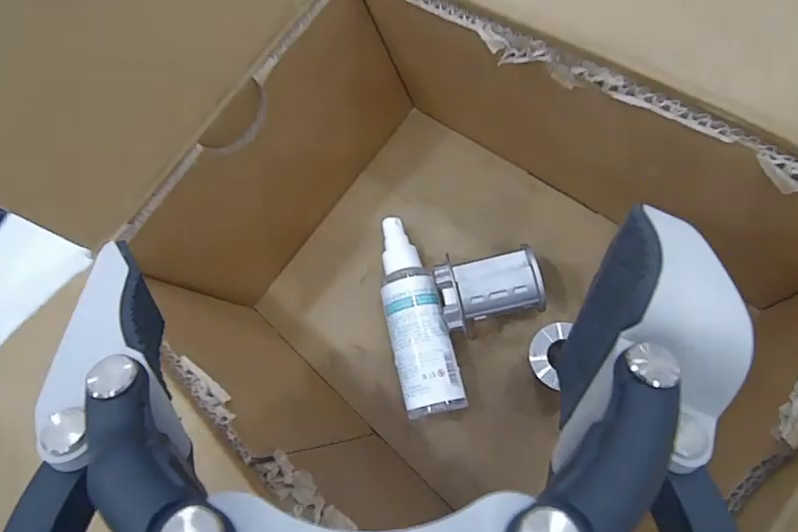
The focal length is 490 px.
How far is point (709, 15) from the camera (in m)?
0.195
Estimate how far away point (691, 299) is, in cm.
7.9
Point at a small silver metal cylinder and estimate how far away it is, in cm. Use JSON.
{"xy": [508, 282], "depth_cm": 30.6}
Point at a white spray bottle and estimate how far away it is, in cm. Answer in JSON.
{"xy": [432, 385], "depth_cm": 29.7}
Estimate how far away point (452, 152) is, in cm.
39.9
